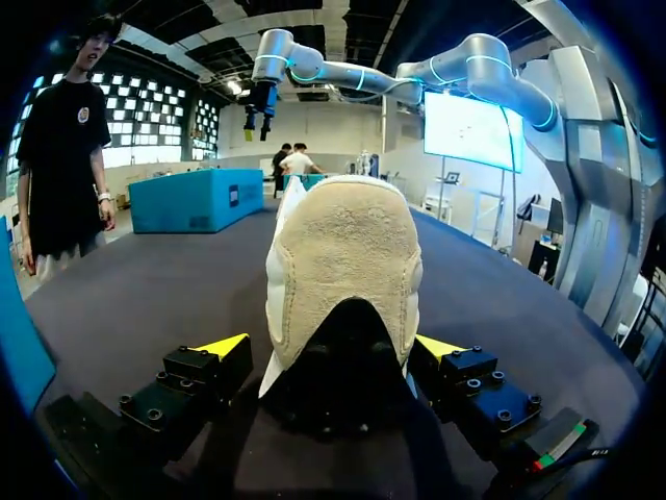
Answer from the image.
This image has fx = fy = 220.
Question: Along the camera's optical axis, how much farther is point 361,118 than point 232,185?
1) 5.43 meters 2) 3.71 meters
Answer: 1) 5.43 meters

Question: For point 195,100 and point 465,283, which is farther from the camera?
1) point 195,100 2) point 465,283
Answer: 1) point 195,100

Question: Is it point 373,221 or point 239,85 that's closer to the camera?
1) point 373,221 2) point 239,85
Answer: 1) point 373,221

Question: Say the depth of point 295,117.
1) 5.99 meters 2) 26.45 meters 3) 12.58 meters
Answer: 1) 5.99 meters

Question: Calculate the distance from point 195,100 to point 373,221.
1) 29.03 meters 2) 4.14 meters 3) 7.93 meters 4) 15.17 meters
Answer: 3) 7.93 meters

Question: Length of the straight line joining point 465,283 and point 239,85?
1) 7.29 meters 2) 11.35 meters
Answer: 1) 7.29 meters

